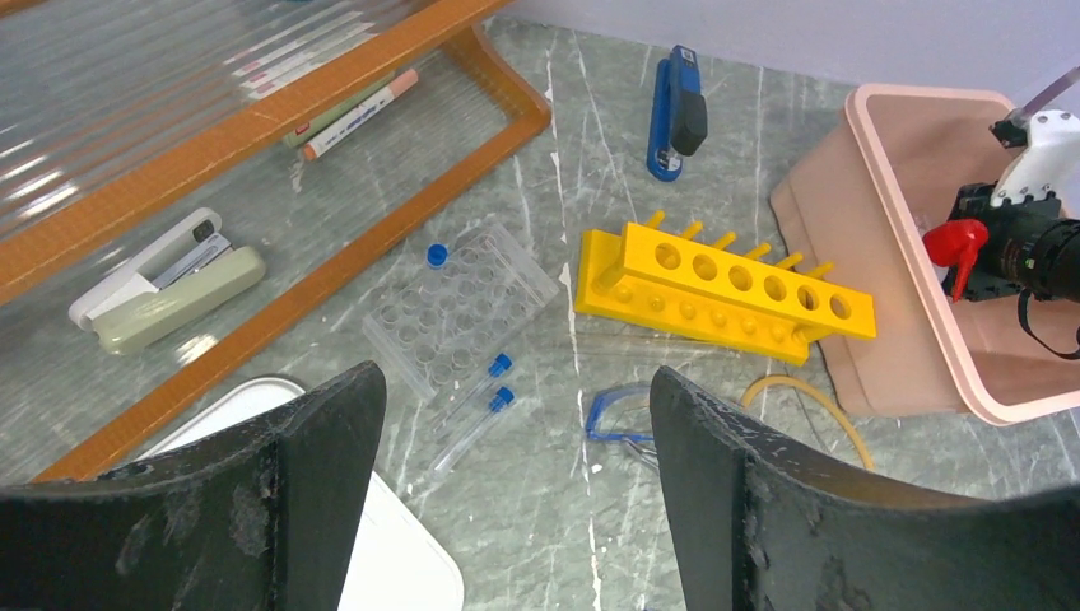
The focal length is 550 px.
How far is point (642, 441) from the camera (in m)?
0.452
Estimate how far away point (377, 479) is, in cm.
37.7
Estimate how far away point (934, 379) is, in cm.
41.6
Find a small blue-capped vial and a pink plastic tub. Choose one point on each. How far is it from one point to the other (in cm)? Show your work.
Small blue-capped vial: at (437, 251), depth ≈ 36.8 cm
Pink plastic tub: at (950, 359), depth ≈ 39.6 cm
Gap across the image ≈ 37.5 cm
Depth gap = 39.6 - 36.8 = 2.8 cm
Distance = √(gap across the image² + depth gap²) = √(37.5² + 2.8²) = 37.6 cm
